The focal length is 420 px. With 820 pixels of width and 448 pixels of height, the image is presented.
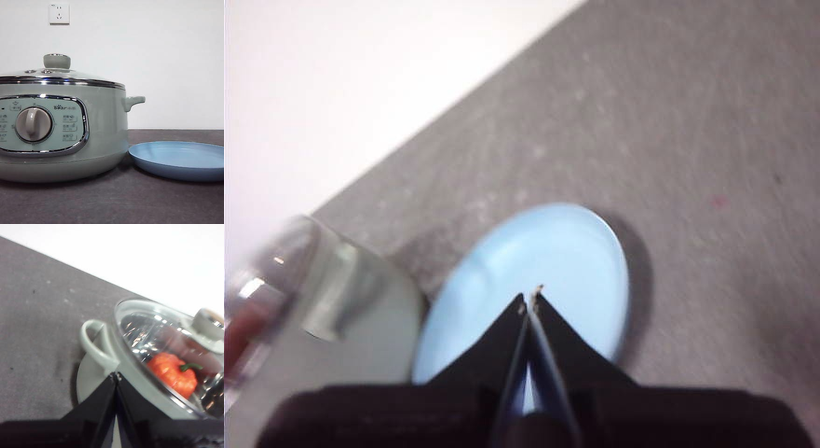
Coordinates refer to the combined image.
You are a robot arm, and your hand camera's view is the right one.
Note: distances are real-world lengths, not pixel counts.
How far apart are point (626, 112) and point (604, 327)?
23.1 centimetres

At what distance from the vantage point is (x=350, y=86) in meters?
0.81

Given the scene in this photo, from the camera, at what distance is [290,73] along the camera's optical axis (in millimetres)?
792

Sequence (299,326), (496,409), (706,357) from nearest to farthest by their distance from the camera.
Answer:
(496,409)
(706,357)
(299,326)

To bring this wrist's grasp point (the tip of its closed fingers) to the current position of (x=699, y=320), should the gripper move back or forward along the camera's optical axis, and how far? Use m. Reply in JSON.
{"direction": "forward", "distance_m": 0.115}

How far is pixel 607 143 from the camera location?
41.2cm

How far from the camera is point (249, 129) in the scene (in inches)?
34.72

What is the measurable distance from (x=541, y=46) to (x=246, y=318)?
0.56 metres

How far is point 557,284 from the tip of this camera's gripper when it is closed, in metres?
0.21

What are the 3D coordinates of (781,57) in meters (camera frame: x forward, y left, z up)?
(0.329, -0.197, 0.129)

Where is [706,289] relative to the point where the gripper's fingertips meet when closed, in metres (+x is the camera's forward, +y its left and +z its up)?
(0.123, -0.108, -0.015)

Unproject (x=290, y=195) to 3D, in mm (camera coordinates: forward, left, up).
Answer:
(1017, 575, 65)

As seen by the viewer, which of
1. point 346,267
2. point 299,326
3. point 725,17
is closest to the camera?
point 299,326

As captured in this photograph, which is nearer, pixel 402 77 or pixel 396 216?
pixel 396 216

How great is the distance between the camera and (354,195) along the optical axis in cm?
87.7

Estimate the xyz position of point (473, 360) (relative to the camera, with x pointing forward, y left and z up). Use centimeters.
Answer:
(8.8, 1.2, -2.9)

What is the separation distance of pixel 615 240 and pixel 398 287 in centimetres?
20.6

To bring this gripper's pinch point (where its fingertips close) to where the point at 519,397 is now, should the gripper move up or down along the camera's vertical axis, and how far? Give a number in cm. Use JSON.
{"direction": "down", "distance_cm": 1.9}

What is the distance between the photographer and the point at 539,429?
77 millimetres

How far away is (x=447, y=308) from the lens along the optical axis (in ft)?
1.27

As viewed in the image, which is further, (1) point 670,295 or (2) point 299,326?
(2) point 299,326

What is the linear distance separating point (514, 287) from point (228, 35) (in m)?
0.75

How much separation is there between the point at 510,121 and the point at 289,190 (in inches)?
26.99

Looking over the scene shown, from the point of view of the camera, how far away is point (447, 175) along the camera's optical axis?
62.3 cm

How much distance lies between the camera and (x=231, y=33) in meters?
0.74

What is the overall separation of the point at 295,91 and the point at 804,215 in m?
0.88

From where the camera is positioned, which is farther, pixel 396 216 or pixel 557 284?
pixel 396 216
